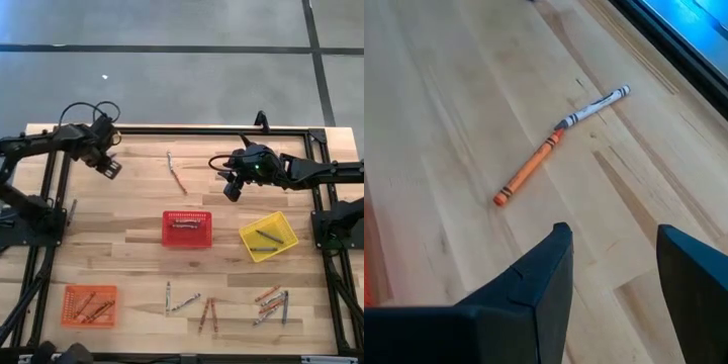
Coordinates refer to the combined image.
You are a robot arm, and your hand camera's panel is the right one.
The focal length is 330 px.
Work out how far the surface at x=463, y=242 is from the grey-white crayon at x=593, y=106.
around 0.170 metres

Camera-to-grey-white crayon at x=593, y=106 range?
around 0.314 metres

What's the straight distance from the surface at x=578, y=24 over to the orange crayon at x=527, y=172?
around 0.225 metres

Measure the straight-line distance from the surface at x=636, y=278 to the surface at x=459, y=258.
around 0.129 metres

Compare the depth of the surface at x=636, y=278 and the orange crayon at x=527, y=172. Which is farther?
the orange crayon at x=527, y=172

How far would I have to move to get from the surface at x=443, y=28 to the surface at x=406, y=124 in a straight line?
around 0.148 metres

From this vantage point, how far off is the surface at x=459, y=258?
around 0.246 metres

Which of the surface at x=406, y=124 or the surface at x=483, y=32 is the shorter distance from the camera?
the surface at x=406, y=124

